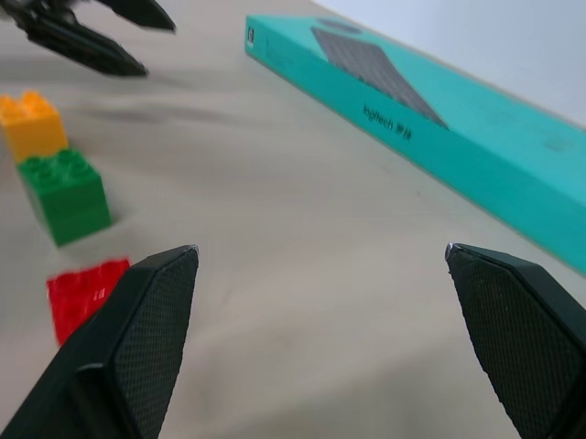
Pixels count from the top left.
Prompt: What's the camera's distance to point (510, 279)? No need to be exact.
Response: Approximately 7 centimetres.

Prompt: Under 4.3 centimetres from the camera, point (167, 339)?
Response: no

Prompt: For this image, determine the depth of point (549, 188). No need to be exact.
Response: Roughly 25 centimetres from the viewpoint.

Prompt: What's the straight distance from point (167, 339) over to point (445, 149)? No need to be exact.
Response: Somewhere around 28 centimetres.

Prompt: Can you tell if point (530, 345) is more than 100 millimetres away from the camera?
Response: no

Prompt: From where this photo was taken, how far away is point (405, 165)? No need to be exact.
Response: It's about 32 centimetres away.

